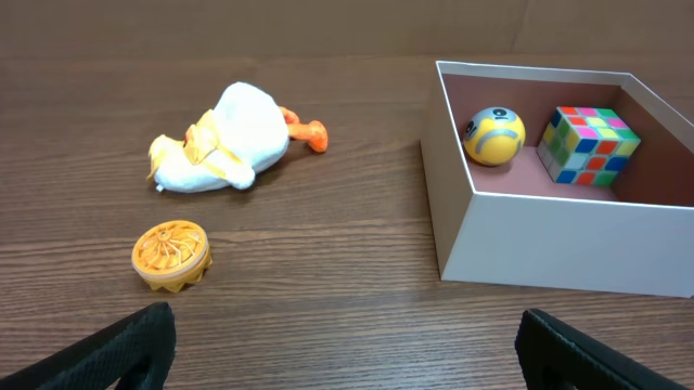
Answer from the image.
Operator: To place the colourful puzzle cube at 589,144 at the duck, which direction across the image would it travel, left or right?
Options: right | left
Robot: left
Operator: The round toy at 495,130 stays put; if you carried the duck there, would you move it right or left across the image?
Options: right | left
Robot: right
